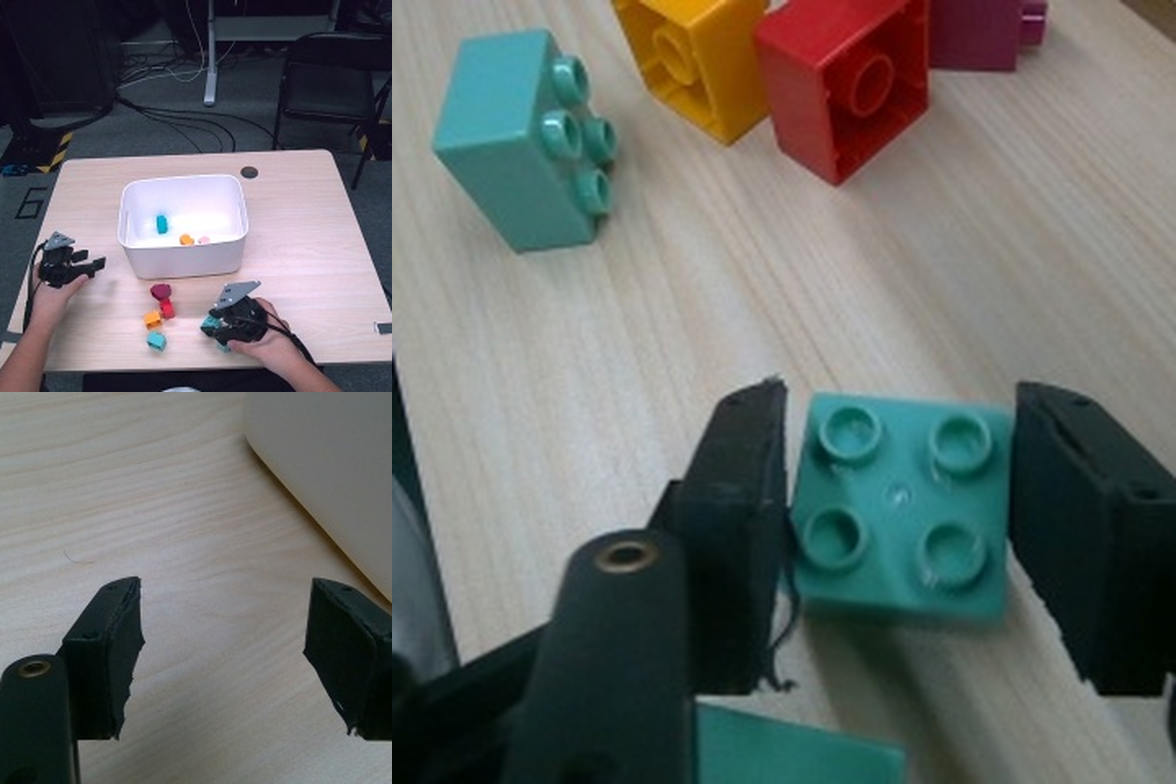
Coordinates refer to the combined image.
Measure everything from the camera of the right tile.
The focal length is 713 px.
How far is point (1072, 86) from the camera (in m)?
0.16
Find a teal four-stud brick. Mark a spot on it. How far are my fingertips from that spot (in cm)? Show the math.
Where the fingertips would meet: pixel (894, 432), depth ~ 11.2 cm
Teal four-stud brick: pixel (903, 508), depth ~ 9.3 cm
Ahead = object depth - fingertip depth = 9.3 - 11.2 = -1.9 cm
Right of the fingertips ~ 0.0 cm
Down from the fingertips ~ 0.9 cm
Straight-line distance = sqrt(ahead**2 + right**2 + down**2) = sqrt((-1.9)**2 + 0.0**2 + 0.9**2) = 2.1 cm
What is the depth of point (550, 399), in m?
0.14
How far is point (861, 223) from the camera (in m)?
0.15
